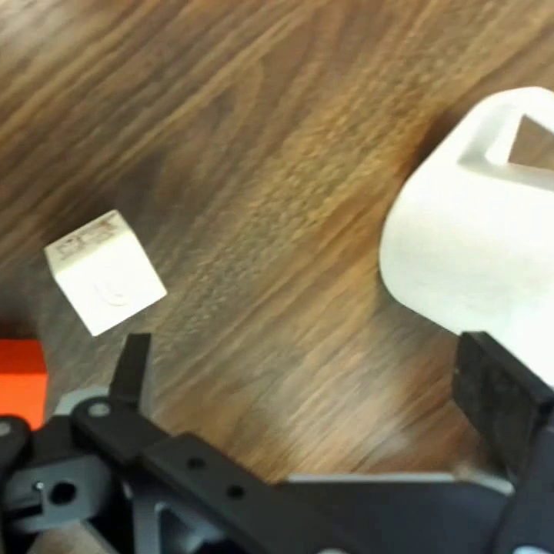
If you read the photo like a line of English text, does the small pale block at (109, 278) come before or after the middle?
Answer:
Before
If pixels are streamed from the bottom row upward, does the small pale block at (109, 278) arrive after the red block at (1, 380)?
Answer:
Yes
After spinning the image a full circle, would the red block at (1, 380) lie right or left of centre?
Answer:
Left
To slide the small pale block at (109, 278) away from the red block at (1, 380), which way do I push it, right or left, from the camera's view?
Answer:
Right
